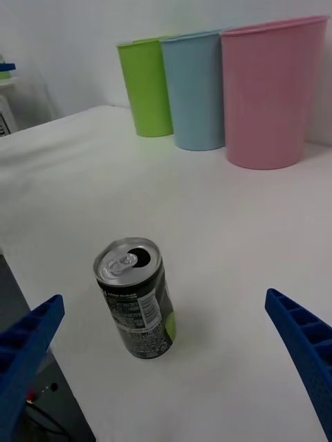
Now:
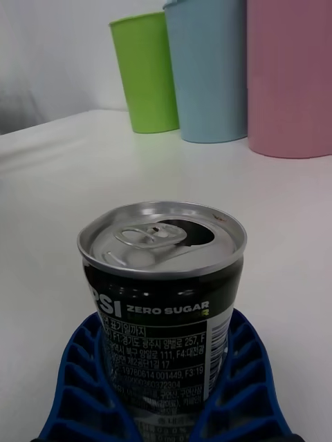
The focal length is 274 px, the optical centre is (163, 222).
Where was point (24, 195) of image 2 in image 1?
[50, 191]
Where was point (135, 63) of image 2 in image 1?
[138, 79]
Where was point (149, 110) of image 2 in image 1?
[149, 117]
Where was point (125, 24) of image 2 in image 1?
[130, 48]
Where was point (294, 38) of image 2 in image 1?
[252, 84]
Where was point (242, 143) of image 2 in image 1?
[221, 153]
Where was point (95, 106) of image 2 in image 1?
[103, 102]
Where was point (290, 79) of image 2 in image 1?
[251, 112]
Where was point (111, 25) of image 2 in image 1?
[118, 47]
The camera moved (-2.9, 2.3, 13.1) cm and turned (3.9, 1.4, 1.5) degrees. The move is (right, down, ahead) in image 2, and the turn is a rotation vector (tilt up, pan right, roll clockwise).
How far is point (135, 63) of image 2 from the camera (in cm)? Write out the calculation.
Same point in image 1: (138, 79)
Lens distortion: too large to triangulate
Depth: about 55.0 cm
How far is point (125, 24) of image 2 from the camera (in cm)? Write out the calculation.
Same point in image 1: (130, 48)
Lens distortion: too large to triangulate
Depth: about 51.6 cm
